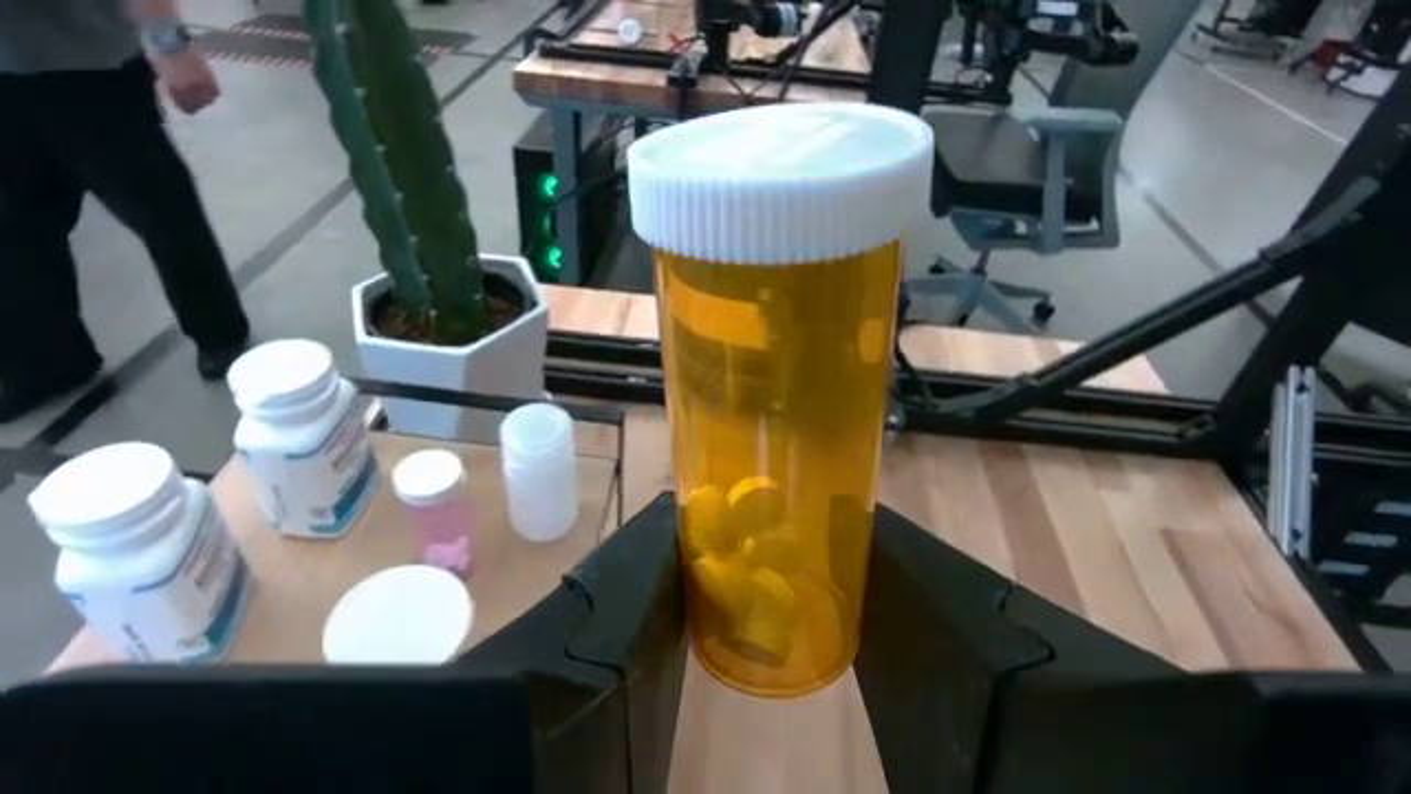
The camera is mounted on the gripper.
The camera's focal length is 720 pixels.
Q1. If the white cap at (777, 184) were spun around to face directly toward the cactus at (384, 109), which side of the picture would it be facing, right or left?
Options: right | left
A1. left

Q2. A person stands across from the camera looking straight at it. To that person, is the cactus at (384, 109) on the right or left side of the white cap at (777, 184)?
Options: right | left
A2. right

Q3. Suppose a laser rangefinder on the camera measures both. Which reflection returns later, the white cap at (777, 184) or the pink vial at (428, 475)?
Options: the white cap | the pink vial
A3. the pink vial

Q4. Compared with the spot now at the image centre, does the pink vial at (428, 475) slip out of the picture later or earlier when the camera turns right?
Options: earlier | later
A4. earlier

